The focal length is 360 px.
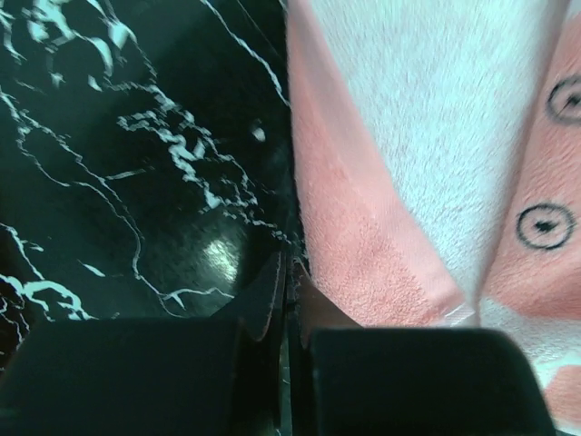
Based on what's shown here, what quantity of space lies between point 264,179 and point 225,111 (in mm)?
35

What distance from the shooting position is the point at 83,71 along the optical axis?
154mm

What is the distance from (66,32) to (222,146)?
82mm

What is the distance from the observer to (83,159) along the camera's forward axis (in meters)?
0.160

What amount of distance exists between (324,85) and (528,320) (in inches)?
5.57

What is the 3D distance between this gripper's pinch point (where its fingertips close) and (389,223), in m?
0.052

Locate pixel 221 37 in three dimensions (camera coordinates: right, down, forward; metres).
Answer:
(-0.031, -0.080, 0.153)

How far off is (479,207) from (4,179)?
22.0cm

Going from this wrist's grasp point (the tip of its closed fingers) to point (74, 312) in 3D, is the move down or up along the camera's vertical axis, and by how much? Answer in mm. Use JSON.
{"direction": "down", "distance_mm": 26}

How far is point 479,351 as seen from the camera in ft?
0.105

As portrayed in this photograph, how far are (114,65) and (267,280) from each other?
0.119 metres

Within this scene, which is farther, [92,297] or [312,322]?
[92,297]

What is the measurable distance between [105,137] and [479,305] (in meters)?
0.190

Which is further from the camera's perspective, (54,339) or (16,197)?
(16,197)

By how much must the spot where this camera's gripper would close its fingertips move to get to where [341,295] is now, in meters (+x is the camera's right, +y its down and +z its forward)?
(0.025, 0.015, 0.016)

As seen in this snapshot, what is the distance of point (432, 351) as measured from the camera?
0.106 ft

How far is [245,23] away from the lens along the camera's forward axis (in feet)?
0.499

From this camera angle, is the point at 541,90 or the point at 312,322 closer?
the point at 312,322

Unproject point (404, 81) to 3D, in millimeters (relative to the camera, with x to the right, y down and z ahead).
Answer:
(50, -62, 156)

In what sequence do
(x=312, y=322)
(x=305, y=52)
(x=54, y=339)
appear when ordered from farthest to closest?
(x=305, y=52) → (x=312, y=322) → (x=54, y=339)

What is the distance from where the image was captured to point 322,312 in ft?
0.284

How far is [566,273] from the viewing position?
0.155m

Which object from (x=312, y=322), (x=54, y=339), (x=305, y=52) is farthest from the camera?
(x=305, y=52)

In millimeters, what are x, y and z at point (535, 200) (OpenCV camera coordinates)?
(106, -9, 153)

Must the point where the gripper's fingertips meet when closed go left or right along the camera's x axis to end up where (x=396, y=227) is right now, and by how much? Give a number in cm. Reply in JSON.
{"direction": "right", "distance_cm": 5.0}

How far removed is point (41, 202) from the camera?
16.3 centimetres

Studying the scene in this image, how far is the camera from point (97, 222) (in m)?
0.165
